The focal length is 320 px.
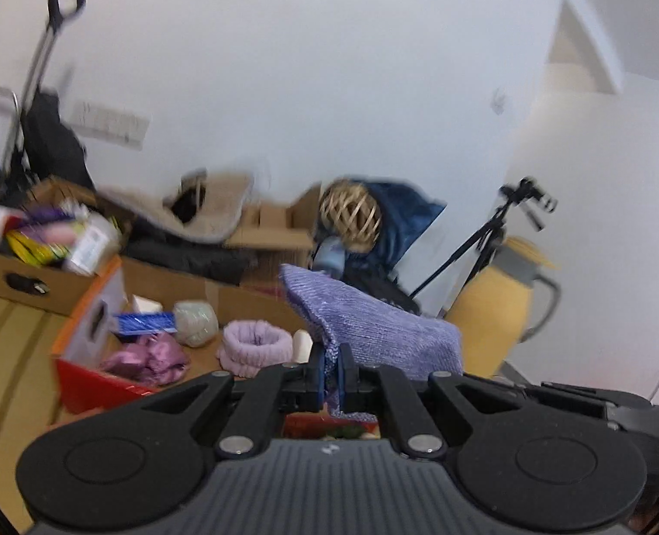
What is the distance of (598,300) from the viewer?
1505 mm

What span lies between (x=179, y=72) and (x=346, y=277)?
2.378ft

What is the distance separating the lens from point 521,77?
1108 millimetres

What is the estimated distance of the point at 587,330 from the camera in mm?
1531

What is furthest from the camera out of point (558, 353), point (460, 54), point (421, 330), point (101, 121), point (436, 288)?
point (558, 353)

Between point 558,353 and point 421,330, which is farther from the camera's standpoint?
point 558,353

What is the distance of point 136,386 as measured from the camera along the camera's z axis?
216 mm

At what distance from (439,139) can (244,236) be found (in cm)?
88.5

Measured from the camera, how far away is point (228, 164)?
87.8 centimetres

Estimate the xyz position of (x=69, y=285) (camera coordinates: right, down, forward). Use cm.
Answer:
(-31.7, 2.1, 29.9)

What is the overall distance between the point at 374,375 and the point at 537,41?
180.1cm

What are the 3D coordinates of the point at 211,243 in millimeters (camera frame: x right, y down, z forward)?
(-189, -38, 493)

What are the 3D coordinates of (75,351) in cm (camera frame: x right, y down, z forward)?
(-23.6, 7.7, 22.4)

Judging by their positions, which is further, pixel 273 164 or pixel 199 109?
pixel 273 164

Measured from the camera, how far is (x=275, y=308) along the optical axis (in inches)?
18.68

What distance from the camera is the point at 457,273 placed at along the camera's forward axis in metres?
1.400

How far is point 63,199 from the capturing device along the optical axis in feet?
1.556

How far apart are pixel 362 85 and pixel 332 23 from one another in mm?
232

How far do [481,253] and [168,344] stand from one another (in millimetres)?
1019

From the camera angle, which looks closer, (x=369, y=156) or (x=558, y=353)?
(x=369, y=156)

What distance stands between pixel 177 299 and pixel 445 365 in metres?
0.380

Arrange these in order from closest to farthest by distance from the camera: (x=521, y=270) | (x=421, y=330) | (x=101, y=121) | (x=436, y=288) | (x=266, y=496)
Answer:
(x=266, y=496), (x=421, y=330), (x=521, y=270), (x=101, y=121), (x=436, y=288)

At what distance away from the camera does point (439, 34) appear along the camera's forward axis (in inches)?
35.58
